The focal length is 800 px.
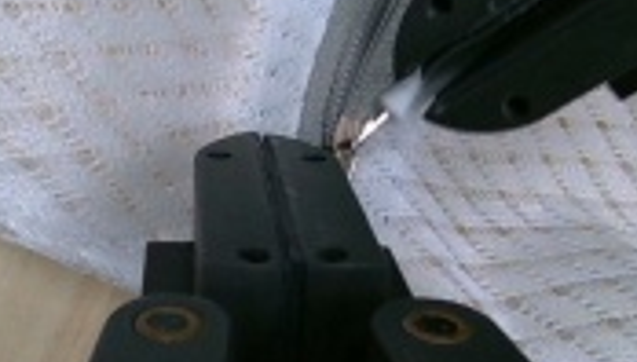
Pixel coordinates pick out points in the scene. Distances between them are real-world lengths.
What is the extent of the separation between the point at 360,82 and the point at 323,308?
47mm

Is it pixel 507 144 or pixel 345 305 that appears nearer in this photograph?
pixel 345 305

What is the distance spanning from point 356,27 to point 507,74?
25 millimetres

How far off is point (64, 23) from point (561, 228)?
0.077 meters

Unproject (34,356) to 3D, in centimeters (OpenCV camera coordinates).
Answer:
(-3.7, 2.3, 9.9)

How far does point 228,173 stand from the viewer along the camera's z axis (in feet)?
0.271

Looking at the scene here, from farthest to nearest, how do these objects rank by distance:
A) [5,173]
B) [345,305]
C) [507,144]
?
[507,144], [5,173], [345,305]

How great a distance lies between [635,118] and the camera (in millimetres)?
136

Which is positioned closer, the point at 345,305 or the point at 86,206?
the point at 345,305

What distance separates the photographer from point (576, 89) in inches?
3.85

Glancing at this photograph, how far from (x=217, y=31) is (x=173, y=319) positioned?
5.5 cm

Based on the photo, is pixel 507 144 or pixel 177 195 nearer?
pixel 177 195

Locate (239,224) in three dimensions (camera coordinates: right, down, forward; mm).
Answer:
(-7, 4, 74)

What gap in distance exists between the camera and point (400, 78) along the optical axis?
0.105m

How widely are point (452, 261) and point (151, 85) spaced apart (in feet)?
0.157

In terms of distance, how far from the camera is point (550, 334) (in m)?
0.115

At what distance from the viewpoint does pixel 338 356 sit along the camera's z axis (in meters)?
0.070

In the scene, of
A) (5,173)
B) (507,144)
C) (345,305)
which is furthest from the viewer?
(507,144)

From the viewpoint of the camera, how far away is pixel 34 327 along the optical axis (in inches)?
3.90

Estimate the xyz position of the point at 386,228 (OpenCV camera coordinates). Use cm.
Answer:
(0.9, 0.6, 11.0)

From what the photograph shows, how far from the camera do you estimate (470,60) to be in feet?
0.332

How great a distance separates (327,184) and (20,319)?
46mm

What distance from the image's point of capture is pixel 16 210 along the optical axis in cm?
9.8
